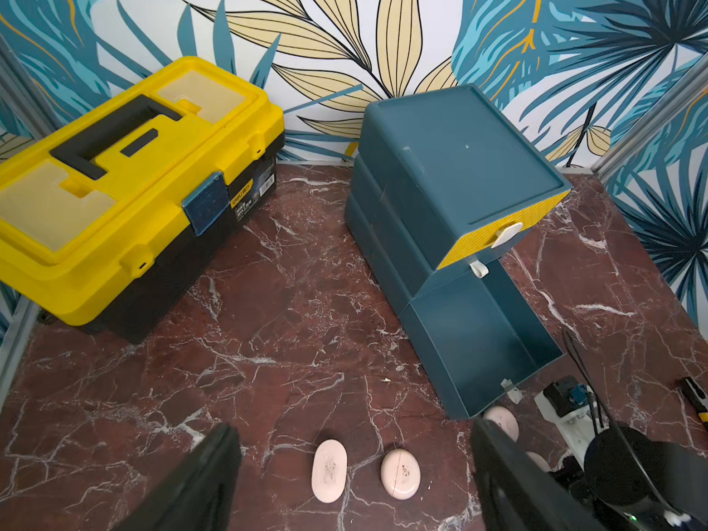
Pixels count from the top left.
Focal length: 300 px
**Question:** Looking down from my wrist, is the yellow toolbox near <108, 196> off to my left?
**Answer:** Yes

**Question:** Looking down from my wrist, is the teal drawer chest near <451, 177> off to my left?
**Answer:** No

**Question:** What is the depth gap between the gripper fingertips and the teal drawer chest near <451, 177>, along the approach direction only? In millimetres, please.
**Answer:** 284 mm

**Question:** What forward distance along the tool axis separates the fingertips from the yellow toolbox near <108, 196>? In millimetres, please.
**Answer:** 243 mm

